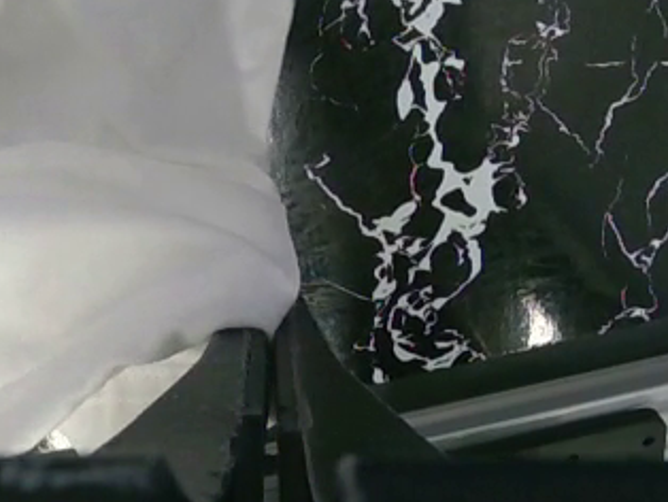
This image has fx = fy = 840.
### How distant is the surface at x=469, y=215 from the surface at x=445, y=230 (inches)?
Roughly 0.5 inches

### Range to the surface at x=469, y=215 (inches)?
Roughly 14.1 inches

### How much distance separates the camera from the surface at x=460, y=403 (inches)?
Roughly 16.7 inches

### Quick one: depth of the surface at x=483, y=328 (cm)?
Roughly 39.3 centimeters

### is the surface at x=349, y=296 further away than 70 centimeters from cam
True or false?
False

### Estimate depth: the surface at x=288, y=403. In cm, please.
Roughly 9.8 centimeters

